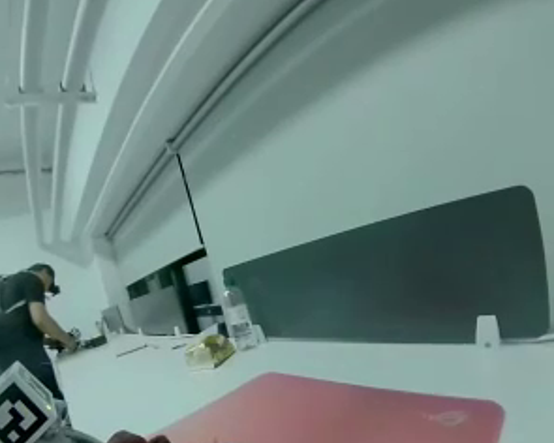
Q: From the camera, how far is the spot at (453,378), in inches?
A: About 14.2in from the camera.
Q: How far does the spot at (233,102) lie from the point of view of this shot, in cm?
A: It's roughly 121.1cm from the lens.
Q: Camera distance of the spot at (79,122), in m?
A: 1.584m from the camera.
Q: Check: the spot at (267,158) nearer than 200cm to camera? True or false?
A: True.
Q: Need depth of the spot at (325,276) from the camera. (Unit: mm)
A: I'd estimate 646mm.
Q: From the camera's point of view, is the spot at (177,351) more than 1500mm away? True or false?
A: False.
